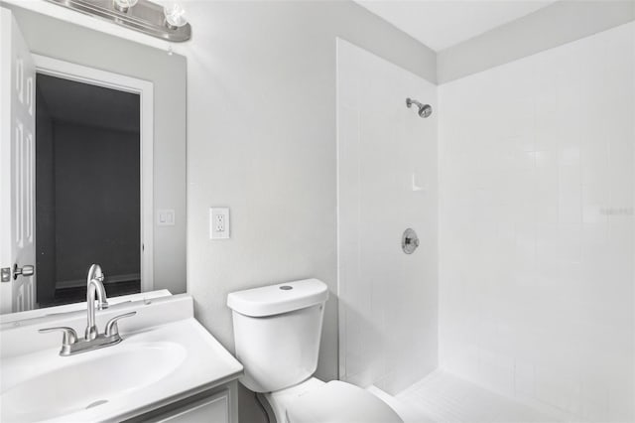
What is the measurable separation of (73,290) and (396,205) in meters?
1.56

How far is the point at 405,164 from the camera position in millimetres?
2010

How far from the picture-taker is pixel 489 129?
6.54ft

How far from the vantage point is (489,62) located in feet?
6.57

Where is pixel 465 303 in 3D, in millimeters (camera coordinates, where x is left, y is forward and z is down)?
(-953, 2125, 590)

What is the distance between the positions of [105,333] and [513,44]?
7.81 ft

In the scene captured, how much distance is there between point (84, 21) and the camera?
1.02 meters

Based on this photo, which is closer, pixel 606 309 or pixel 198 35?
pixel 198 35

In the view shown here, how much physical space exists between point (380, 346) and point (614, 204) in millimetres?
1349

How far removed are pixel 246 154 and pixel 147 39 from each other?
0.51m

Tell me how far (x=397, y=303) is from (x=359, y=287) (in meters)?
0.34

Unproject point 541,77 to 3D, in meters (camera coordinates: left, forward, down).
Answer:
(-1.21, 1.79, -0.72)

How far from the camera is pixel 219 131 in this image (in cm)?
127

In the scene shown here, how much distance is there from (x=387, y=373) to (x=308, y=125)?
4.73ft

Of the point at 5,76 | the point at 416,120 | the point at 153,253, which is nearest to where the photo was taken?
the point at 5,76

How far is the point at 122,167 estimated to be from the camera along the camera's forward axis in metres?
1.09

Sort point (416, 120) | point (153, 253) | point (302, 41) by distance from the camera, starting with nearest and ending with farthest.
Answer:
point (153, 253) → point (302, 41) → point (416, 120)

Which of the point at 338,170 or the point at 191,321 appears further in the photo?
the point at 338,170

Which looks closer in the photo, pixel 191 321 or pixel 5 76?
pixel 5 76

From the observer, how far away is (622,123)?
5.08 feet

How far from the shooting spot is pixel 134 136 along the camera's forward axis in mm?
1114

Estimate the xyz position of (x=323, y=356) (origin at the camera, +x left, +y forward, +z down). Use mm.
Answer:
(-31, 1591, 699)

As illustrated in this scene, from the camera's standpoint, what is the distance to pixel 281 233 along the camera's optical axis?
1.46m
